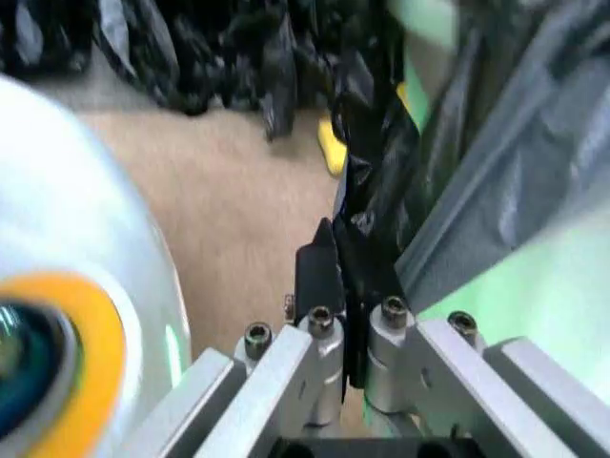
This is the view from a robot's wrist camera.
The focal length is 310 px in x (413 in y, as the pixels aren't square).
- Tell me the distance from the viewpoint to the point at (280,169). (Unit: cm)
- Depth: 60.7 centimeters.
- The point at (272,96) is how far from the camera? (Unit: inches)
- 24.0 inches from the camera.
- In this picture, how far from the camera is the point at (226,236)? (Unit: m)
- I'd say 0.498 meters.
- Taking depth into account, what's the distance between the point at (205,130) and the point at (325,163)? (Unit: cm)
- The distance is about 25.1 centimeters.
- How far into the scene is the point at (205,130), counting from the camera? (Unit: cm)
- About 62.9 centimeters from the camera.
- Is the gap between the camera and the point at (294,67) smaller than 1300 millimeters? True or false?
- True
